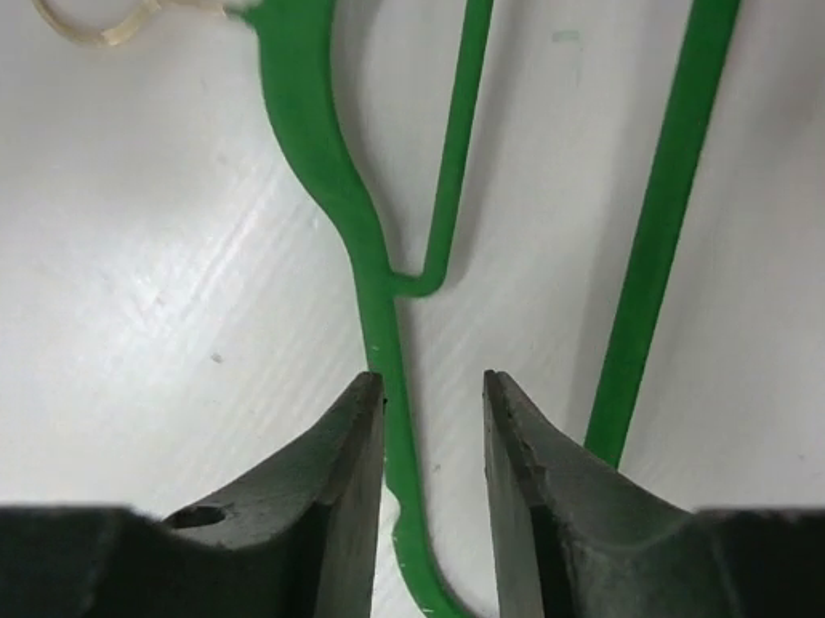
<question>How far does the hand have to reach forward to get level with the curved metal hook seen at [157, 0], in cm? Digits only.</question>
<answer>13.7</answer>
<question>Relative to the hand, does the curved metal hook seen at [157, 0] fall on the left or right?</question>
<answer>left</answer>
